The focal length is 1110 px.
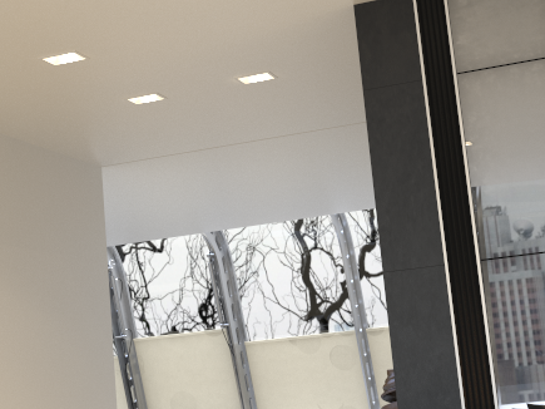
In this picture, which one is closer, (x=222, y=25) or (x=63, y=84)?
(x=222, y=25)

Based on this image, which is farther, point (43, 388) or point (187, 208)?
point (187, 208)

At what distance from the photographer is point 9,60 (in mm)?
5758

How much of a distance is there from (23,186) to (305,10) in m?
2.82

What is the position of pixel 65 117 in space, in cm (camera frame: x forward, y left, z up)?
(697, 130, 55)

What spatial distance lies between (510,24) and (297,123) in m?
2.75

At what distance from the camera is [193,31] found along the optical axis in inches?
219

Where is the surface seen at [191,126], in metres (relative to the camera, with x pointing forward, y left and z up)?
(7.49, 0.55, 0.53)

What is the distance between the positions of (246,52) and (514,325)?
2.10m

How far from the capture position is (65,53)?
225 inches

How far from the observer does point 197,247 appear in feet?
44.7

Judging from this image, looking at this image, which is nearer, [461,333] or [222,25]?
[461,333]

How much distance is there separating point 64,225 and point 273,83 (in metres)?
2.10

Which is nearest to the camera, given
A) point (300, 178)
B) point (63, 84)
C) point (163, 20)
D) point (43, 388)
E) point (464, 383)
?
point (464, 383)

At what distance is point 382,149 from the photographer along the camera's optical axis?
17.2 ft

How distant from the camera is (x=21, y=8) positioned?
503cm

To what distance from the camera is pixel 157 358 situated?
14.0m

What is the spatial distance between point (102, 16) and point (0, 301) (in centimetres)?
244

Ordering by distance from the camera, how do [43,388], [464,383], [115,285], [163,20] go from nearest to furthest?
1. [464,383]
2. [163,20]
3. [43,388]
4. [115,285]

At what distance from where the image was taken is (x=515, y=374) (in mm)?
4915

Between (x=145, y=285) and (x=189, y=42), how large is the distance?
28.0 ft

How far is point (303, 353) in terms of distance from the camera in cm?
1343

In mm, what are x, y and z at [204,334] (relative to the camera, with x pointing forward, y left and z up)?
(13773, 837, -1603)
